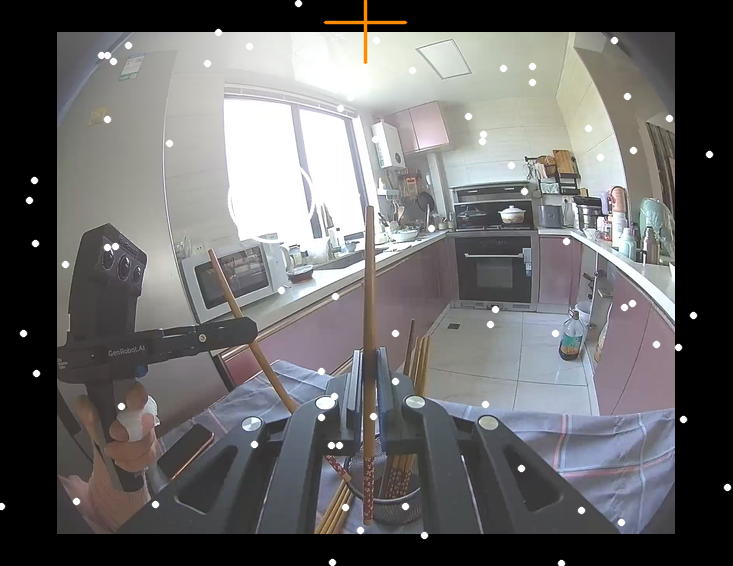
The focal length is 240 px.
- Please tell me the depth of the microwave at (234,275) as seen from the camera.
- ~0.80 metres
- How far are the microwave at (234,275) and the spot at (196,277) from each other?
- ~0.16 metres
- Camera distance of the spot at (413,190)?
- ~2.51 metres
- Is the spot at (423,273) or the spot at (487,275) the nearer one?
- The spot at (423,273)
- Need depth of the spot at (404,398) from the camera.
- ~0.08 metres
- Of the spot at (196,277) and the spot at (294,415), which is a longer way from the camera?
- The spot at (196,277)
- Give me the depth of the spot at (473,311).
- ~2.22 metres
